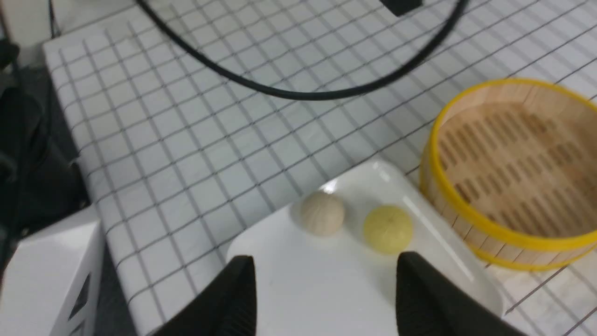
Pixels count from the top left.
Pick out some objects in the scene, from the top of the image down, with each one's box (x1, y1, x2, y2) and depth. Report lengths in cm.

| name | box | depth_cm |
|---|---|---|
| yellow round basket | [420, 79, 597, 270] | 51.9 |
| white tray | [228, 161, 504, 336] | 47.2 |
| beige round object | [301, 191, 345, 236] | 47.9 |

